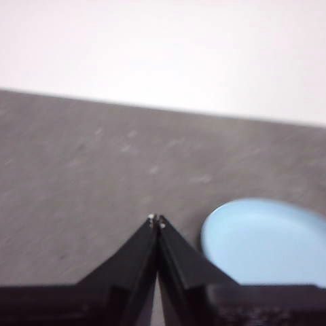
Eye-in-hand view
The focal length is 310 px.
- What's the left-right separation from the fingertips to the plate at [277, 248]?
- Right by 14.0 cm.
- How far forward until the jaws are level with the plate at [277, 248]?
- Approximately 18.7 cm.
